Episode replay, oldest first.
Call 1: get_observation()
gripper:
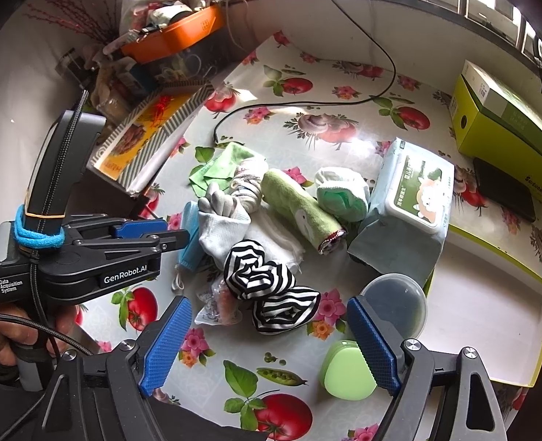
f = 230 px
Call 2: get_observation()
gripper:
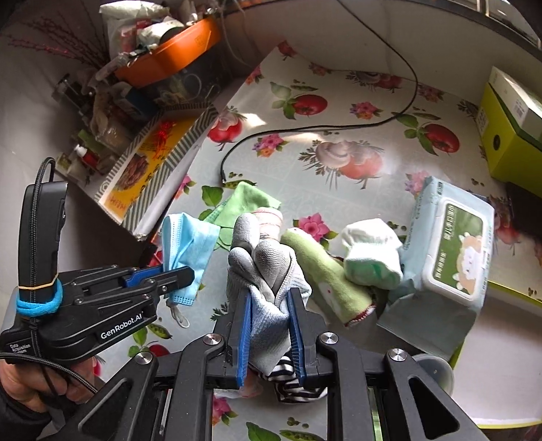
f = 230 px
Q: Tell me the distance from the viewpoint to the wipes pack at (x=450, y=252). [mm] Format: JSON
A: {"value_mm": 149}
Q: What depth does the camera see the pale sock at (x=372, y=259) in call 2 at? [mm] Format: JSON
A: {"value_mm": 173}
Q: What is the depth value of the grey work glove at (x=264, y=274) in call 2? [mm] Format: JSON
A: {"value_mm": 117}
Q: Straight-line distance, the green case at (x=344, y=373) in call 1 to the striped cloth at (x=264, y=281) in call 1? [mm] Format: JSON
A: {"value_mm": 111}
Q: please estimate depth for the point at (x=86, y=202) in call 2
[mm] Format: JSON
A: {"value_mm": 756}
